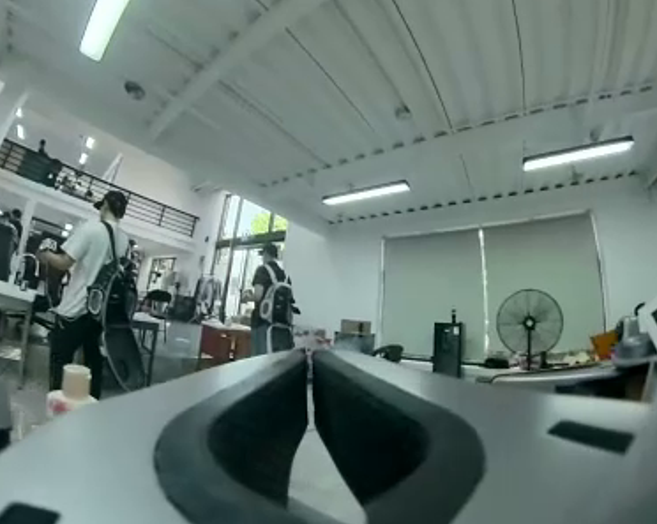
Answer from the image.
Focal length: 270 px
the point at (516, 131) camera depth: 218.6 cm
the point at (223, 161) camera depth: 342.0 cm
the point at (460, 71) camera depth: 172.7 cm
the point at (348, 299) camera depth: 531.9 cm
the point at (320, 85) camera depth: 201.8 cm
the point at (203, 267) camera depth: 622.0 cm
